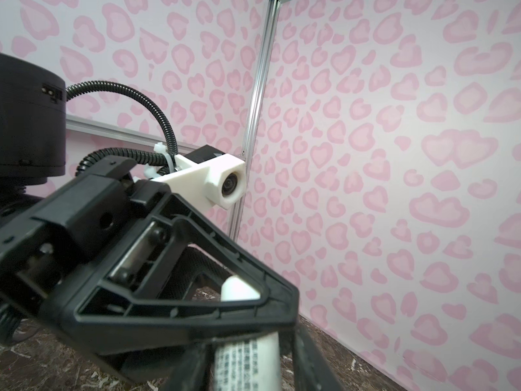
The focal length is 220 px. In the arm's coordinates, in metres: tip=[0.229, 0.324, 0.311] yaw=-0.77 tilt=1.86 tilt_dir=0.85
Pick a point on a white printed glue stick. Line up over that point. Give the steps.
White printed glue stick: at (247, 365)
Spot straight below the gripper: (248, 321)
Gap right in the picture ≈ 0.000 m
Gap up in the picture ≈ -0.017 m
Picture right, in the arm's axes = (cos(yaw), sin(yaw)) = (cos(-0.77), sin(-0.77)) = (0.718, -0.696)
Picture up, in the arm's axes = (-sin(yaw), cos(yaw)) = (0.696, 0.718)
Move = gap right * picture right + gap up * picture up = 0.000 * (0.718, -0.696) + (-0.017) * (0.696, 0.718) = (-0.012, -0.012) m
New position = tip + move = (0.229, 0.324) + (-0.012, -0.012) = (0.217, 0.312) m
Distance to move = sqrt((-0.012)^2 + (-0.012)^2) = 0.017 m
Already lined up (within 0.02 m)? 0.017 < 0.02, so yes
